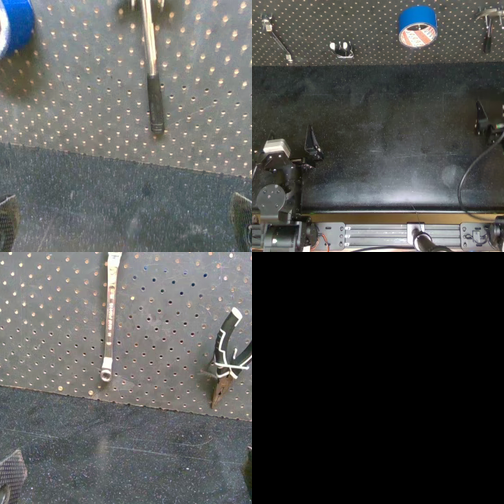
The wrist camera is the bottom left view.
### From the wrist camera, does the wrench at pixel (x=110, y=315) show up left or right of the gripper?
left

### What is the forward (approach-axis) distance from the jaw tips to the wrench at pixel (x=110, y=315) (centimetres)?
24.8

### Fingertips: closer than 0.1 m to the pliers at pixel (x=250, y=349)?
no

